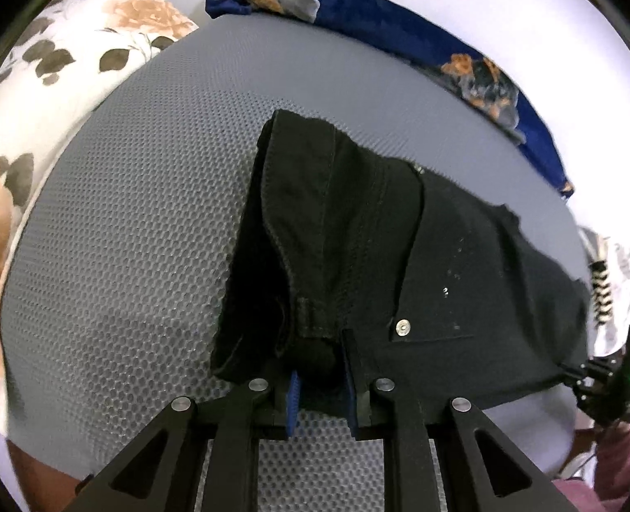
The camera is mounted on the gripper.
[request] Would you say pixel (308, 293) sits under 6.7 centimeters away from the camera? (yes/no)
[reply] No.
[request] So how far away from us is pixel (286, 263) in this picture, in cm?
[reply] ~9.9 centimeters.
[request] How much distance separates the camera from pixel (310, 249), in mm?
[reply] ~106 millimeters.
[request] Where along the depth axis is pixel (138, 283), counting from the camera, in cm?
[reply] ~12.1 centimeters.
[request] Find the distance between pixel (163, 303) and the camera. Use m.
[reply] ~0.123 meters.
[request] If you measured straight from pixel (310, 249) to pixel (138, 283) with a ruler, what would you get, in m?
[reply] ~0.103 meters.
